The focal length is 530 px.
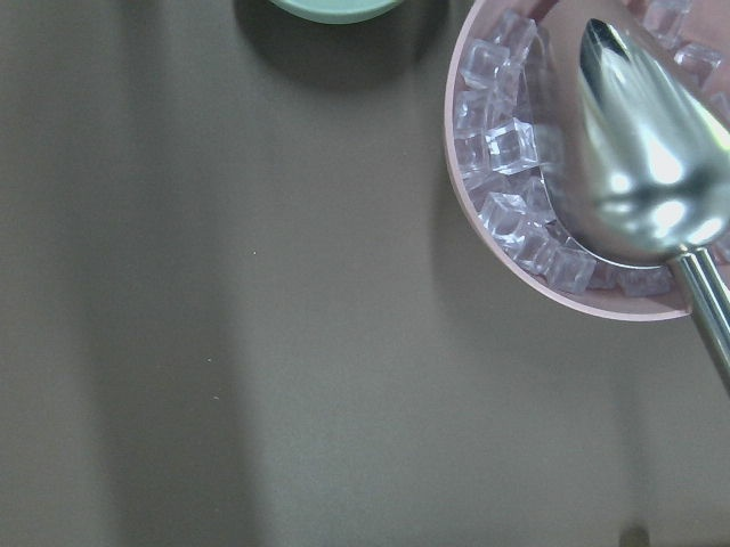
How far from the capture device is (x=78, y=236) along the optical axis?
32.8 centimetres

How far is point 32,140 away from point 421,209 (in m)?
0.245

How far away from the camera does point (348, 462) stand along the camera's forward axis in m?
0.345

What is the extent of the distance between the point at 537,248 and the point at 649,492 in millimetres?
209

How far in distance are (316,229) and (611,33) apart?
0.196 metres

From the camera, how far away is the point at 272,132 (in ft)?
1.091

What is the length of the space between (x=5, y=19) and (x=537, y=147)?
326mm

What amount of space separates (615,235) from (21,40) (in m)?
0.361

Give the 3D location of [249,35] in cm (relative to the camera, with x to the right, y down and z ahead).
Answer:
(-7.3, -14.7, 32.9)

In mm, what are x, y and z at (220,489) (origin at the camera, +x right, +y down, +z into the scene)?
(-94, 141, 341)

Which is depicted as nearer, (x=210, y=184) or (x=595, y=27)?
(x=595, y=27)

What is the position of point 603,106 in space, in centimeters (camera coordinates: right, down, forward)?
(11.8, -8.2, 26.2)

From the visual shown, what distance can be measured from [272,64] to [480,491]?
12.17 inches

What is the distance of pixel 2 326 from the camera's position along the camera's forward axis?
0.328 metres

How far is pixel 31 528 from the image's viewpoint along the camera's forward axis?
334 millimetres

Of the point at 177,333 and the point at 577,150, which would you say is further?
the point at 177,333

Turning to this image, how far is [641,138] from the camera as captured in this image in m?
0.252

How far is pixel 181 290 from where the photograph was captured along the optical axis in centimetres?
33.4

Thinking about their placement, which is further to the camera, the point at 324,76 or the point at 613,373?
the point at 613,373

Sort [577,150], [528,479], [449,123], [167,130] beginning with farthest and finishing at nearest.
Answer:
[528,479] > [167,130] > [577,150] > [449,123]

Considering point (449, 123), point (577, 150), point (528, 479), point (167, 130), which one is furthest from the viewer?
point (528, 479)

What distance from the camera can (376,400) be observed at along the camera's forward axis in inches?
13.57

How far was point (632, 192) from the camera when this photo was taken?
0.253 meters
